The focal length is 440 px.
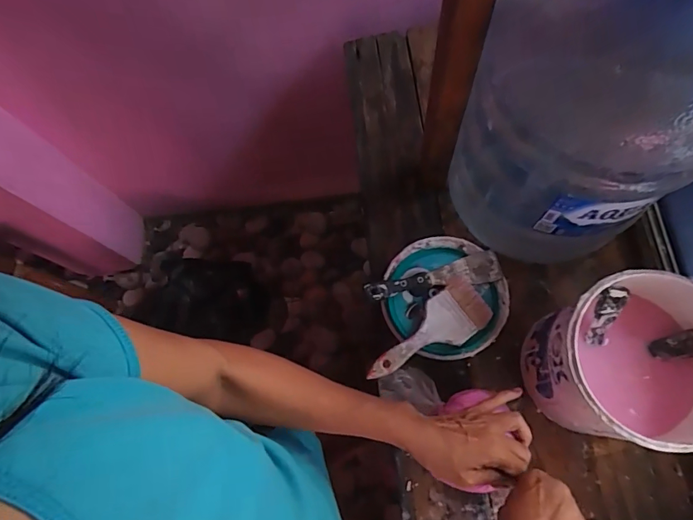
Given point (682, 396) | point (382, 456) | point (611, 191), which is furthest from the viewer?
point (382, 456)

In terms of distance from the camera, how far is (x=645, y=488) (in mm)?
555

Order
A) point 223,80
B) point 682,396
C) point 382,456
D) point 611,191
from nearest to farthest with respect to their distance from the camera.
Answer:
point 611,191, point 682,396, point 223,80, point 382,456

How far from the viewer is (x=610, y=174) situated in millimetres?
371

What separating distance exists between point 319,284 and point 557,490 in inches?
42.90

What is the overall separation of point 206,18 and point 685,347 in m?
0.98

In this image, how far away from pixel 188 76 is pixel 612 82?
38.25 inches

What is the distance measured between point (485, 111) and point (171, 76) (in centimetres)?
86.1

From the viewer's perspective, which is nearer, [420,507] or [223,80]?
[420,507]

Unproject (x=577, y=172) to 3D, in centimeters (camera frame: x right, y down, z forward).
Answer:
(20.8, -7.8, 38.7)

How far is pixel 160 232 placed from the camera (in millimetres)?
1528

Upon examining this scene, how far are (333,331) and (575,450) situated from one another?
86.6 centimetres

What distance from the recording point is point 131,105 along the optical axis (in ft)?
3.63

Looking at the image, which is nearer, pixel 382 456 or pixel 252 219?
pixel 382 456

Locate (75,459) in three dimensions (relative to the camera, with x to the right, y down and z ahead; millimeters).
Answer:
(-118, 87, 193)

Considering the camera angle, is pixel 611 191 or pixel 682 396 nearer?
pixel 611 191

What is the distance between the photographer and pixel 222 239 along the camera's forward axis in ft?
5.01

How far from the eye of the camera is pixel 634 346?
1.701 ft

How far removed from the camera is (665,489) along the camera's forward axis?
1.805 feet

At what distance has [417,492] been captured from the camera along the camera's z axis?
57.5cm

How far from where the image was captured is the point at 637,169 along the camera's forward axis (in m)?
0.36

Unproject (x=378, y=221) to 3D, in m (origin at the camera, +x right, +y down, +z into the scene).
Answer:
(0.056, -0.066, 0.744)

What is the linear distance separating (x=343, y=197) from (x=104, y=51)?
771mm
